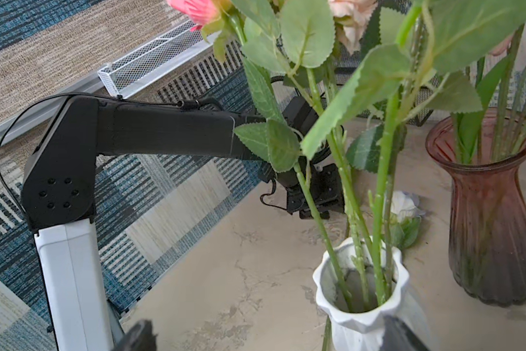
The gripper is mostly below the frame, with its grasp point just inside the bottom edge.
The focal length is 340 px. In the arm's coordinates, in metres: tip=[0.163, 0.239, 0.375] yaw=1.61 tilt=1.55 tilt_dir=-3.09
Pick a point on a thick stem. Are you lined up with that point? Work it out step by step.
Thick stem: pixel (331, 253)
Spot straight below the gripper: below the picture
Gap right in the picture: about 0.009 m
Gap up in the picture: about 0.142 m
Picture right, in the arm's axes = (cos(yaw), sin(yaw)) = (cos(1.61), sin(1.61)) = (-0.039, 0.999)
Picture up, in the arm's axes = (-sin(yaw), cos(yaw)) = (-0.999, -0.039)
Move = gap right * picture right + gap up * picture up = 0.009 * (-0.039, 0.999) + 0.142 * (-0.999, -0.039) = (-0.142, 0.003) m
New position = tip + move = (0.163, 0.239) + (-0.142, 0.003) = (0.021, 0.242) m
Length of the move = sqrt((-0.142)^2 + 0.003^2) = 0.142 m
Lined up (within 0.02 m)? 0.142 >= 0.02, so no
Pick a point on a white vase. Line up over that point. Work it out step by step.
White vase: pixel (358, 327)
Spot straight below the gripper: below the picture
Gap right in the picture: about 0.012 m
Gap up in the picture: about 0.089 m
Picture right, in the arm's axes = (cos(yaw), sin(yaw)) = (cos(1.61), sin(1.61)) = (-0.039, 0.999)
Picture up, in the arm's axes = (-sin(yaw), cos(yaw)) = (-0.999, -0.039)
Move = gap right * picture right + gap up * picture up = 0.012 * (-0.039, 0.999) + 0.089 * (-0.999, -0.039) = (-0.089, 0.009) m
New position = tip + move = (0.163, 0.239) + (-0.089, 0.009) = (0.074, 0.248) m
Length of the move = sqrt((-0.089)^2 + 0.009^2) = 0.089 m
Lined up before moving (within 0.02 m)? 0.089 >= 0.02, so no
